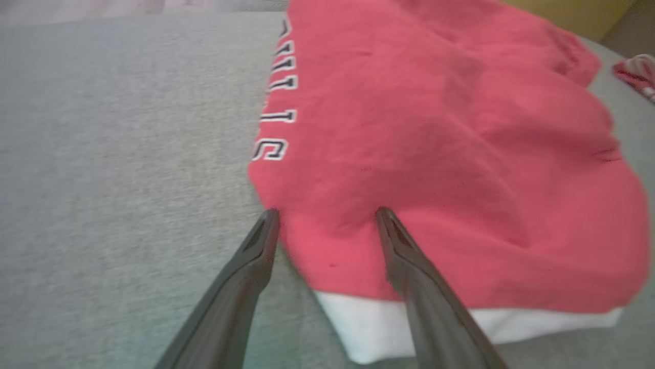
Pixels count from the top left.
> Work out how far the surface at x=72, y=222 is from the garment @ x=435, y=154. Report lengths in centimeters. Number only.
15.2
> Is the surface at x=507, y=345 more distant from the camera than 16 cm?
No.
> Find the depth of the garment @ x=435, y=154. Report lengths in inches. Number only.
3.7
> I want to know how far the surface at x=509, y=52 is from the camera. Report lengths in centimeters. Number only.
14.2
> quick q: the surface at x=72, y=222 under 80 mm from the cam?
No.
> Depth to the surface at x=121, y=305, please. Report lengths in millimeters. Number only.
89
